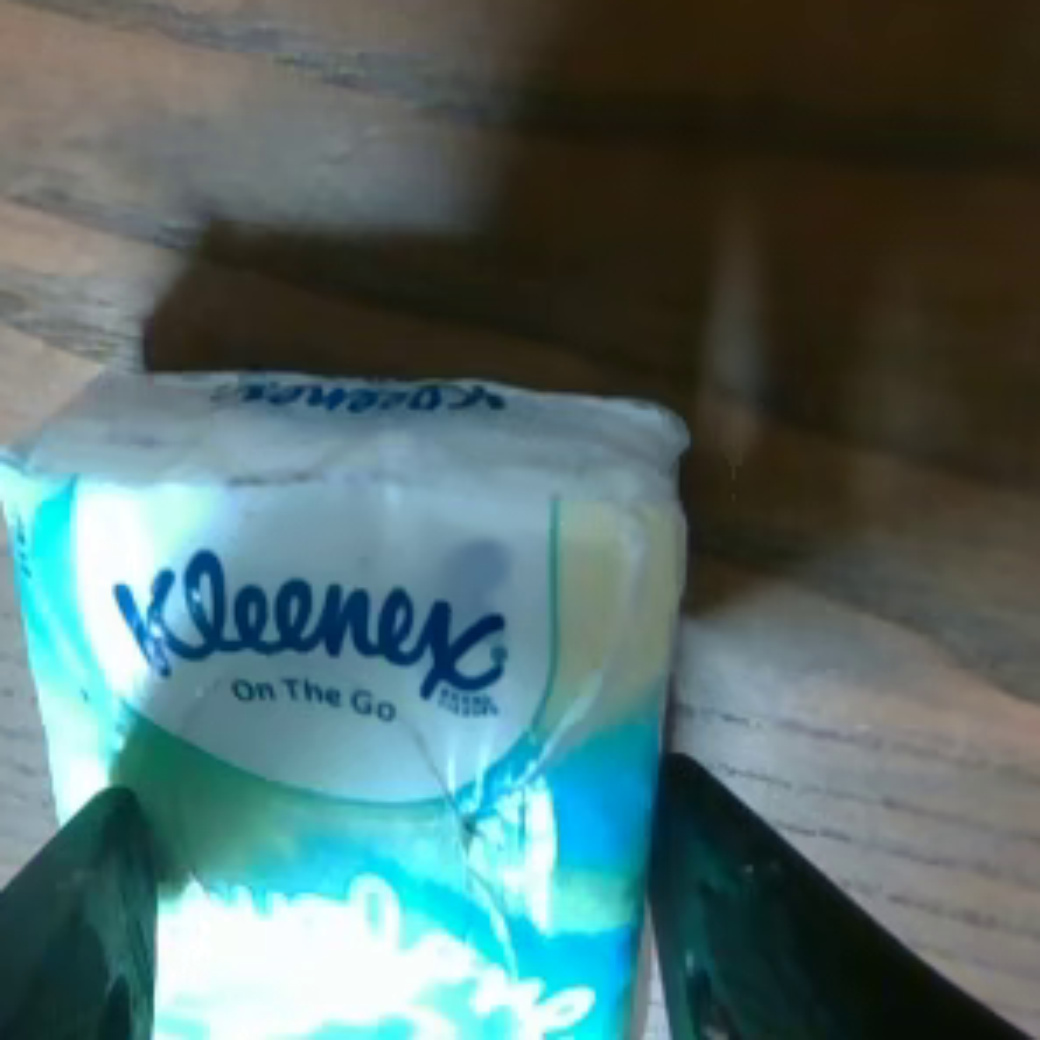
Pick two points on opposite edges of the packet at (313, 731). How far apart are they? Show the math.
Real size ≈ 4.9 cm
Endpoints: (47, 731), (660, 731)
Apparent size = 660 - 47 = 613 px
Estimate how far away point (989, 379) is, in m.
0.094
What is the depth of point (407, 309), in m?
0.103
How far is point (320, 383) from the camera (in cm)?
9.8
